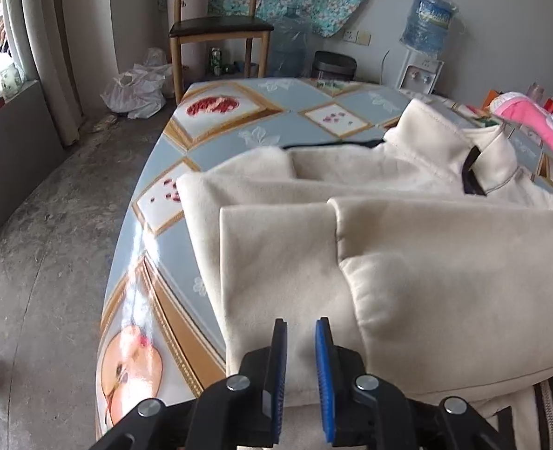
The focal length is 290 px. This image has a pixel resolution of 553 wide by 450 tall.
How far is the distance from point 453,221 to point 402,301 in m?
0.095

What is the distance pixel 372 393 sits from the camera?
6.6cm

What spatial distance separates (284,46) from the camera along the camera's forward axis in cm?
134.0

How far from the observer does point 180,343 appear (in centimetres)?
14.4

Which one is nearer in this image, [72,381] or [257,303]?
[257,303]

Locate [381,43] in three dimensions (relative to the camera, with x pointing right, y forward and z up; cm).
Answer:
(62.3, 144.7, 116.3)

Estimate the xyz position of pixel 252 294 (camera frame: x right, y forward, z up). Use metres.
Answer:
(-0.012, 0.141, -0.035)

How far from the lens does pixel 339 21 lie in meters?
1.327

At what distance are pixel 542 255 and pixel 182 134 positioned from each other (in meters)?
0.385

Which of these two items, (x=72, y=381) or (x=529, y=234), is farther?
(x=72, y=381)

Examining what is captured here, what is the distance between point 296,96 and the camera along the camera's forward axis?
34.3cm

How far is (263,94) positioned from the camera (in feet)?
1.107

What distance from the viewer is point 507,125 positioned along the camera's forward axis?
39.6cm

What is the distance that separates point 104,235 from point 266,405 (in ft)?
2.786

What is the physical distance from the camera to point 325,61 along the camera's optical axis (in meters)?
1.314

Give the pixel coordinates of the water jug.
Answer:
[430,24]

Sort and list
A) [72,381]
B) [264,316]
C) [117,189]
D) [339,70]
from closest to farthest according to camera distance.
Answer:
[264,316] → [72,381] → [117,189] → [339,70]

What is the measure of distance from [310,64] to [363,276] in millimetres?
1619
